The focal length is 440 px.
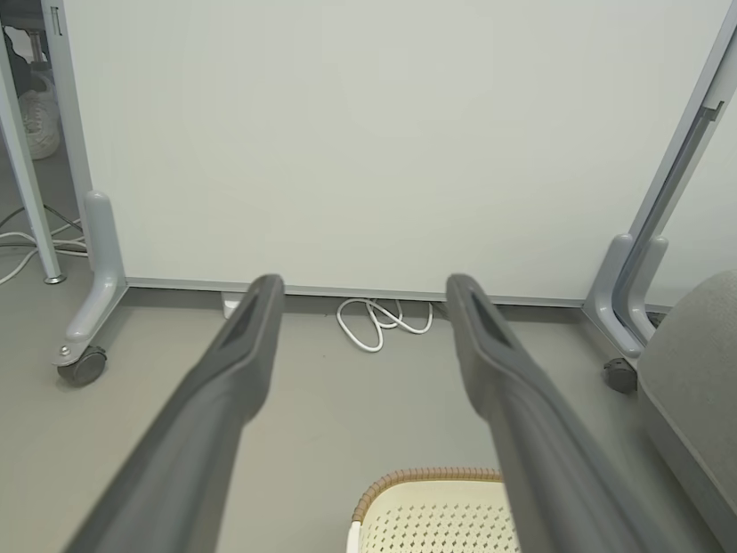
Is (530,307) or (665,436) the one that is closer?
(665,436)

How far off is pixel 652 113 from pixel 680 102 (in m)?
0.05

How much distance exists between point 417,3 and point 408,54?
0.07m

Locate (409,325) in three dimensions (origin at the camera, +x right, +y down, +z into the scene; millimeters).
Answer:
(87, 100, 898)

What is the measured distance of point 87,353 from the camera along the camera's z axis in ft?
2.23

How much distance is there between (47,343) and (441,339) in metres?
0.71

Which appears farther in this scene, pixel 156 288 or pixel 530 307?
pixel 530 307

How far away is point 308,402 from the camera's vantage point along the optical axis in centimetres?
71.0

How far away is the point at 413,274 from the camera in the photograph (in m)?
0.84

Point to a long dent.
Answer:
[242, 322]

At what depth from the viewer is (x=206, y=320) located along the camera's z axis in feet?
2.77

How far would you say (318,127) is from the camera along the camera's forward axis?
2.204 feet

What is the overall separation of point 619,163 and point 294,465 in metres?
0.73

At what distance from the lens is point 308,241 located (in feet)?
2.57

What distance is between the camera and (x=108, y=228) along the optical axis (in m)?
0.74

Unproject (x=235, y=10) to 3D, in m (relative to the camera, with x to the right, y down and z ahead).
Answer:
(-0.182, -0.365, 0.574)

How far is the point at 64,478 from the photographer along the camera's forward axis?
0.56m
